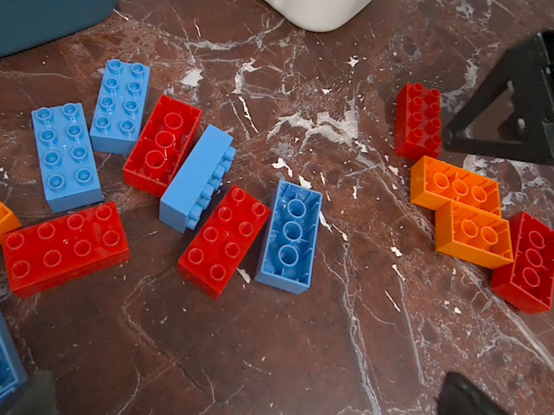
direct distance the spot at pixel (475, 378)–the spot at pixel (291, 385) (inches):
5
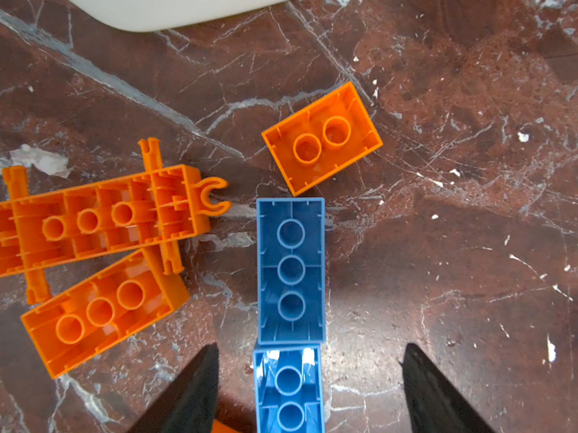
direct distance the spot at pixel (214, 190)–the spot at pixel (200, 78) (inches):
2
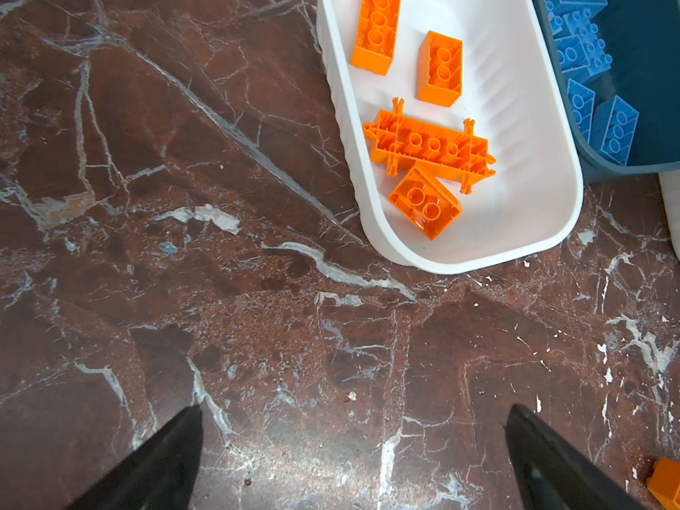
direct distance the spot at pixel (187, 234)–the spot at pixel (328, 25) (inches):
6
